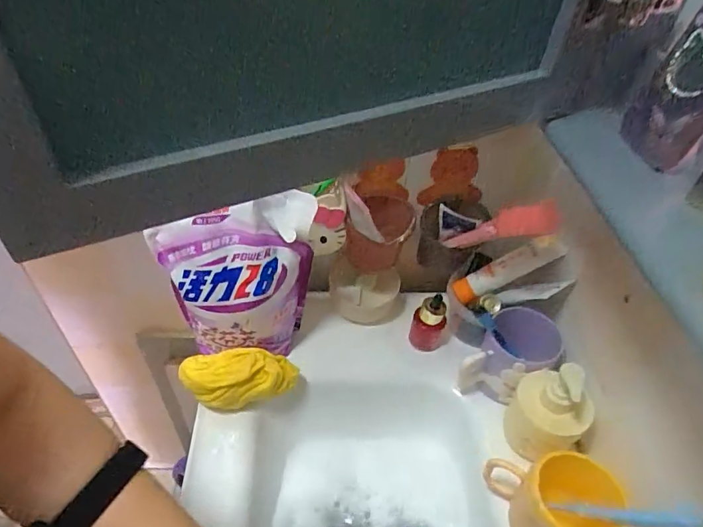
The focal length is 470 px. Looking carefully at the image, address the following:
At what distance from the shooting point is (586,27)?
0.425 meters

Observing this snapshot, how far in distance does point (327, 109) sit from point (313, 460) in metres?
0.470

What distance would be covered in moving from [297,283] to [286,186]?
0.273 metres

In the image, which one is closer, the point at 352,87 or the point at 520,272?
the point at 352,87

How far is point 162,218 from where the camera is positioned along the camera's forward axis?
1.067 feet

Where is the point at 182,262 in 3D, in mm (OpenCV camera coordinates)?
(-208, -1, 555)

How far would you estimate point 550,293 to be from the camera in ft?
2.021

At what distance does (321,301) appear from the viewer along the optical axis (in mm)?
733

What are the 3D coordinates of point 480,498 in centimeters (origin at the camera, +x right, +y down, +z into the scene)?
(16.1, 29.7, 61.0)

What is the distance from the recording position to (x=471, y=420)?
641mm

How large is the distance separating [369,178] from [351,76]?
313 mm

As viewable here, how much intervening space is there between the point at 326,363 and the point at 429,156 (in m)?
0.322

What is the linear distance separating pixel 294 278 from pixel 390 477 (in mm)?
299

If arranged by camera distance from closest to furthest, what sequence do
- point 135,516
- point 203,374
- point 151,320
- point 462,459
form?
point 135,516 → point 203,374 → point 462,459 → point 151,320

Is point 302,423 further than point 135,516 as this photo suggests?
Yes

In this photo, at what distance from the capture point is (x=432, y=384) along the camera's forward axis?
26.26 inches

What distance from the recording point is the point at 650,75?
0.455m

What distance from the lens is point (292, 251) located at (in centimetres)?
58.3

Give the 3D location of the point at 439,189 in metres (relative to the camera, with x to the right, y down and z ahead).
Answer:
(0.127, -0.108, 0.700)

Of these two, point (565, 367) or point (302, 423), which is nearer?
point (565, 367)

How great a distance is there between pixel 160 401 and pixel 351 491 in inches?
20.44

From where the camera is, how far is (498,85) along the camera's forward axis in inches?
16.73

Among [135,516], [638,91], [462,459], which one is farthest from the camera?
[462,459]
